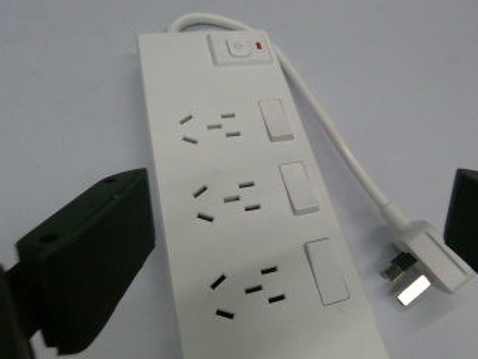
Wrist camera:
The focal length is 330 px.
(1) is the power strip down or up from the switch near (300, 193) in the frame
Solution: down
(2) With the gripper camera view in mind, would the switch be narrower than 3 centimetres? (Y/N)
Solution: Y
